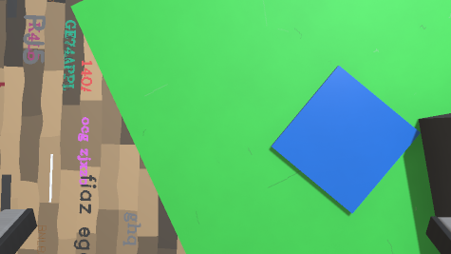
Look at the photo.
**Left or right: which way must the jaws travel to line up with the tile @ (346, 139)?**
To center on the tile @ (346, 139), the arm must translate right.

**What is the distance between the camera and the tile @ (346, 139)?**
The tile @ (346, 139) appears at a camera distance of 292 mm.

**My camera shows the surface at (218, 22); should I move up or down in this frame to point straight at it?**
In image space, the end effector points at the surface at (218, 22) after moving up.

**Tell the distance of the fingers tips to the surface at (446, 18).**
The Euclidean distance from the gripper fingertips to the surface at (446, 18) is 303 mm.

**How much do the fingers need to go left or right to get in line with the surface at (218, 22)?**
The side-to-side move that centers the gripper on the surface at (218, 22) is 13 mm left.

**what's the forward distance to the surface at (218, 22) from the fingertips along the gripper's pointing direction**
The approach depth from the fingertips to the surface at (218, 22) is about 242 mm.

